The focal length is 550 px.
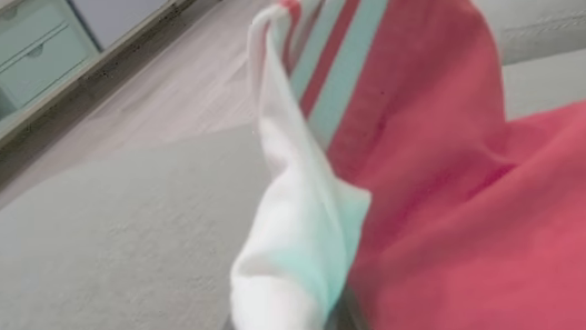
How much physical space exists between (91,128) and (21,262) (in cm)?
182.3

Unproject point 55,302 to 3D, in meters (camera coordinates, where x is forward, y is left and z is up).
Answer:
(0.299, 0.134, -0.077)

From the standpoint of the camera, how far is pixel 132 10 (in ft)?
8.280

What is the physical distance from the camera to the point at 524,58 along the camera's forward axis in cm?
46.4

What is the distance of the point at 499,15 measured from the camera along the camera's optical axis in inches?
19.43

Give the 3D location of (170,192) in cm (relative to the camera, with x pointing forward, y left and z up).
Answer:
(35.8, 8.0, -1.8)

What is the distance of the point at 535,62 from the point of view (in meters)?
0.312

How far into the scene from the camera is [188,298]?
240 mm

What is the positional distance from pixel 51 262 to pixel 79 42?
6.990ft

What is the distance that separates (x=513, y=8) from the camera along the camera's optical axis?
487 mm

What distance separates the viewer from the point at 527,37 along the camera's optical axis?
465mm

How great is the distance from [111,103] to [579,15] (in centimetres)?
206.3

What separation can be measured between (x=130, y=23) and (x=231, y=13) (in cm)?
47.3

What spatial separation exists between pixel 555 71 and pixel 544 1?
0.210m

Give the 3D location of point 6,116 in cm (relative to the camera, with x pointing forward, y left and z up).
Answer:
(203.6, 104.4, 17.5)

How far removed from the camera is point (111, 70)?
9.112 feet

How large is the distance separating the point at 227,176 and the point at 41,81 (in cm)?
203.8

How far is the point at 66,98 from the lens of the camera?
8.099 feet
